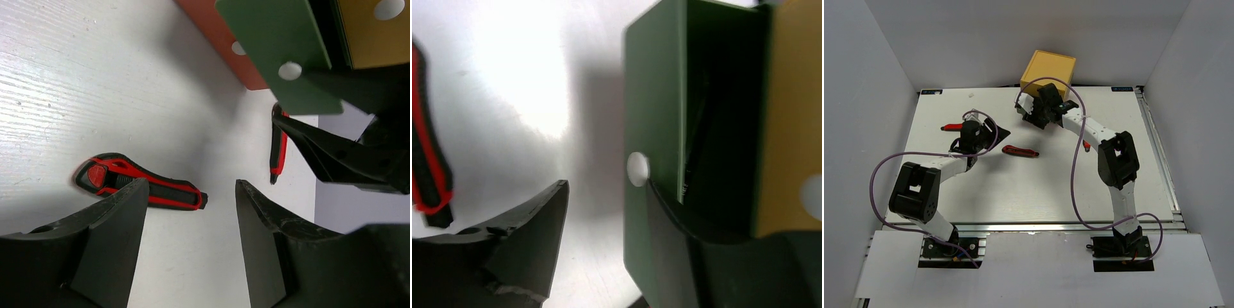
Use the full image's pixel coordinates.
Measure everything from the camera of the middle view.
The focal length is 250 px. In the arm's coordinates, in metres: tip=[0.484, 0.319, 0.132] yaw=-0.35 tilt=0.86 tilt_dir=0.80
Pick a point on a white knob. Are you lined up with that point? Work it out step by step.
White knob: pixel (637, 168)
Going straight down, the gripper lands at: (563, 161)
Gap right in the image ≈ 0.016 m
Gap up in the image ≈ 0.010 m, ignoring height (the point only appears below the landing spot because of the viewpoint)
Image right, in the arm's axes = (cos(yaw), sin(yaw)) = (cos(-0.35), sin(-0.35)) = (0.939, -0.343)
Image up, in the arm's axes = (-sin(yaw), cos(yaw)) = (0.343, 0.939)
Move = gap right × image right + gap up × image up = 0.016 × (0.939, -0.343) + 0.010 × (0.343, 0.939) = (0.018, 0.004) m
New position = tip + move = (0.484, 0.319) + (0.018, 0.004) = (0.502, 0.323) m
Distance to move = √(0.018² + 0.004²) = 0.018 m
Lined up (within 0.02 m)? 0.018 < 0.02, so yes
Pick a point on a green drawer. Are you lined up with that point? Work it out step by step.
Green drawer: pixel (654, 96)
Going straight down, the gripper lands at: (563, 161)
Gap right in the image ≈ 0.022 m
Gap up in the image ≈ 0.052 m
Image right, in the arm's axes = (cos(yaw), sin(yaw)) = (cos(-0.35), sin(-0.35)) = (0.939, -0.343)
Image up, in the arm's axes = (-sin(yaw), cos(yaw)) = (0.343, 0.939)
Move = gap right × image right + gap up × image up = 0.022 × (0.939, -0.343) + 0.052 × (0.343, 0.939) = (0.038, 0.041) m
New position = tip + move = (0.484, 0.319) + (0.038, 0.041) = (0.522, 0.360) m
Distance to move = √(0.038² + 0.041²) = 0.056 m
Lined up (within 0.02 m)? 0.056 ≥ 0.02, so no
